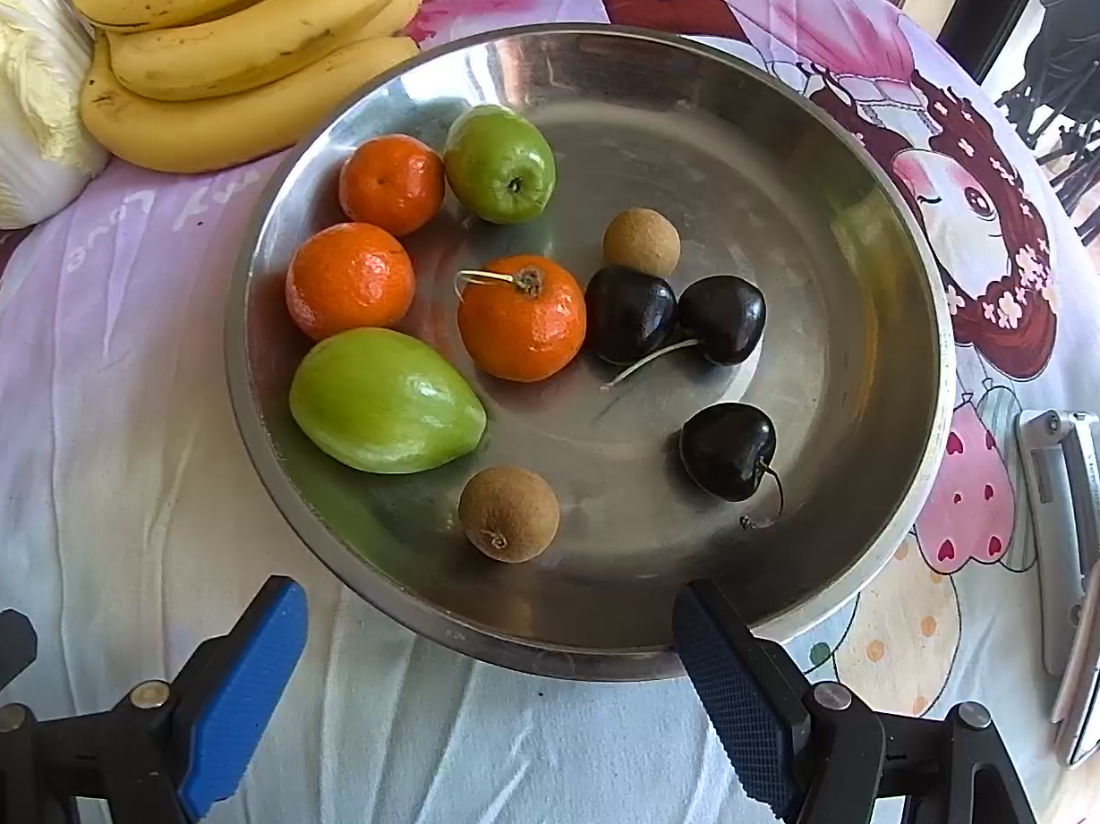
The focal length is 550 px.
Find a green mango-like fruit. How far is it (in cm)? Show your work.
Pixel: (373, 396)
Edges: (316, 344), (446, 462)
Span in pixels = sqrt((446 - 316)^2 + (462 - 344)^2) = 176 px
Actual span ≈ 4.9 cm
Depth = focal length * actual span / span in pixels = 550 * 4.9 / 176 = 15.3 cm
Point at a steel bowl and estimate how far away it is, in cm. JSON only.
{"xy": [771, 195], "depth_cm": 18.4}
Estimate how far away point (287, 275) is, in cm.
15.9
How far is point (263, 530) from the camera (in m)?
0.163
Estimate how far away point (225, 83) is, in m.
0.184
